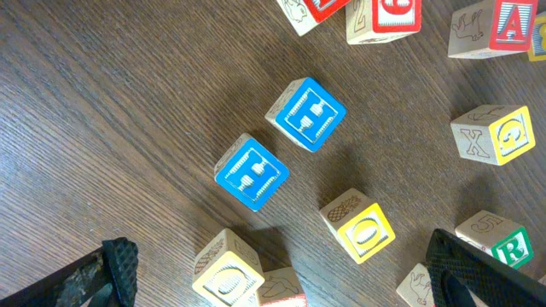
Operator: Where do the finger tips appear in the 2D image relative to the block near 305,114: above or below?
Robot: Below.
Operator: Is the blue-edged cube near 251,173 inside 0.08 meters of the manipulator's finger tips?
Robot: Yes.
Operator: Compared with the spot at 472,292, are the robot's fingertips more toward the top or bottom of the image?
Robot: Top.
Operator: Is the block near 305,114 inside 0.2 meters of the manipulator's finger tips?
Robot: Yes.
